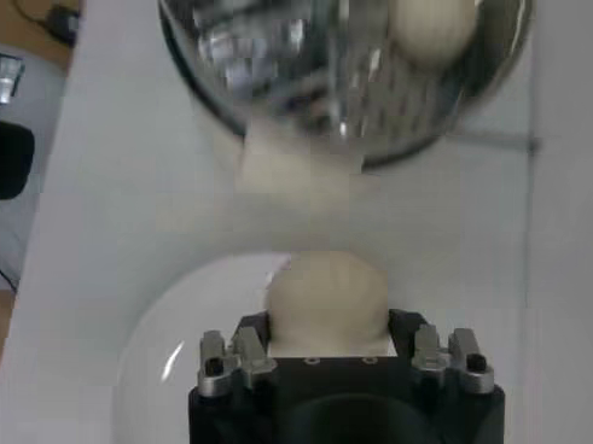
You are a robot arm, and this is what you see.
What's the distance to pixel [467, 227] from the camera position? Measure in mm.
Roughly 503 mm.
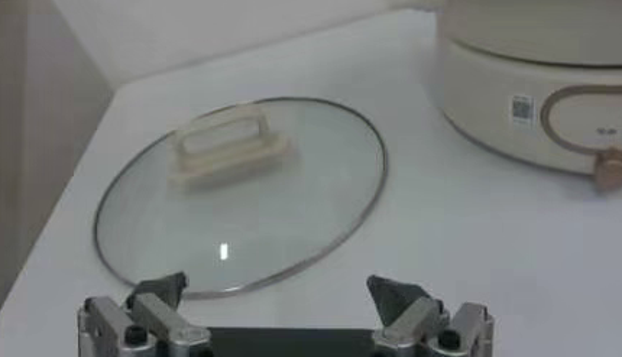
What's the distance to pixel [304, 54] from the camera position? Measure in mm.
Roughly 641 mm.
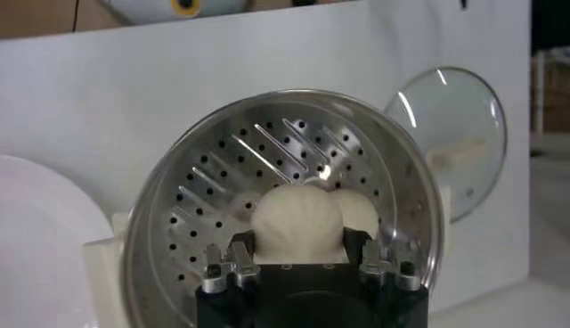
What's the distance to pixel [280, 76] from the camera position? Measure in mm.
Roughly 445 mm.
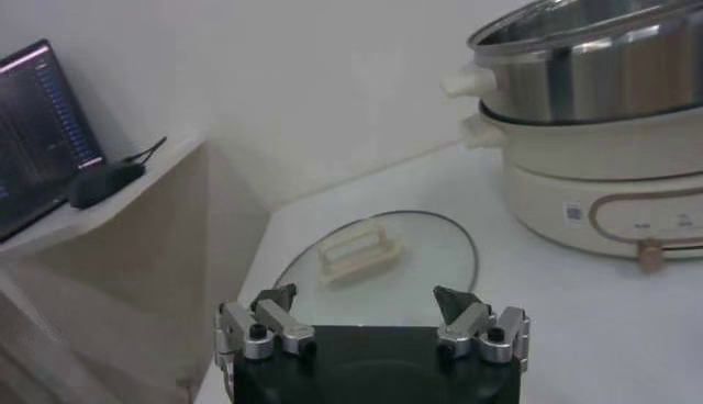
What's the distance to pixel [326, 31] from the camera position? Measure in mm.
Roughly 623 mm.
